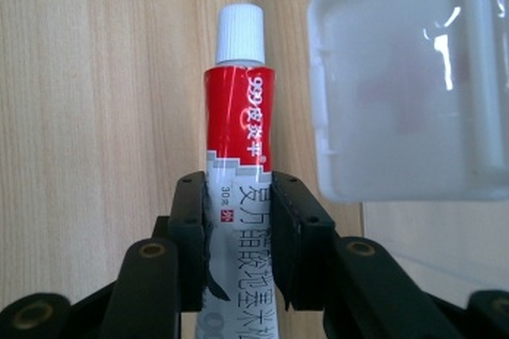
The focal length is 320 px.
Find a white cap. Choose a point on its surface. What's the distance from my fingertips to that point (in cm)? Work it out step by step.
Where the fingertips would meet: pixel (235, 194), depth ~ 11.2 cm
White cap: pixel (242, 22), depth ~ 9.2 cm
Forward = object depth - fingertip depth = 9.2 - 11.2 = -2.0 cm
Right of the fingertips ~ 0.1 cm
Down from the fingertips ~ -5.1 cm
Distance = sqrt(forward**2 + right**2 + down**2) = sqrt((-2.0)**2 + 0.1**2 + (-5.1)**2) = 5.5 cm
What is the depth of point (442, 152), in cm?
7.6
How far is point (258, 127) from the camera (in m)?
0.093
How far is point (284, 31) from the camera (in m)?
0.157
